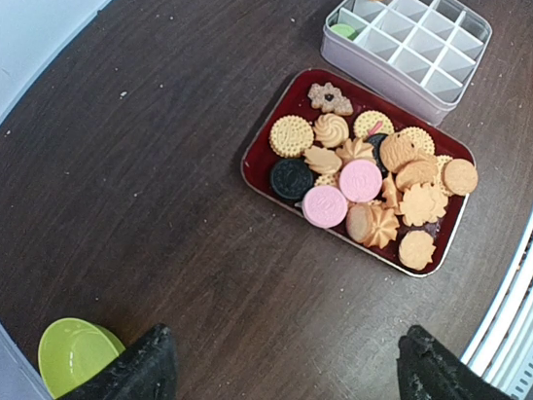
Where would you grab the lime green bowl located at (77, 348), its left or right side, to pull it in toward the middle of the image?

right

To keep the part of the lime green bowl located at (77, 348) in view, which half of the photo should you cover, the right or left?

right

